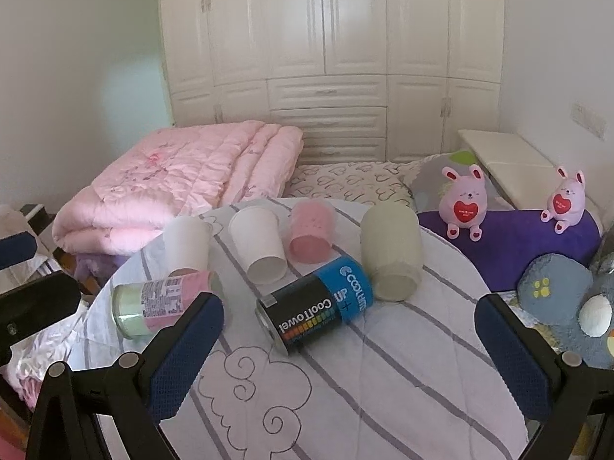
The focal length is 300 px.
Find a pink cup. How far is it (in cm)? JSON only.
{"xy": [310, 232], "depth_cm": 37.4}
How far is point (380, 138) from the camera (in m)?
2.015
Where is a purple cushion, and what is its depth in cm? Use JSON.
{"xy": [514, 243], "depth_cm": 65.8}
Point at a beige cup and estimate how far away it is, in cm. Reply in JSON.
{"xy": [392, 250], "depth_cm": 32.3}
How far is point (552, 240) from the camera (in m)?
0.636
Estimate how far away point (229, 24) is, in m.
1.607
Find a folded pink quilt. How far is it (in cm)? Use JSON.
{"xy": [182, 183], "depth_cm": 97.0}
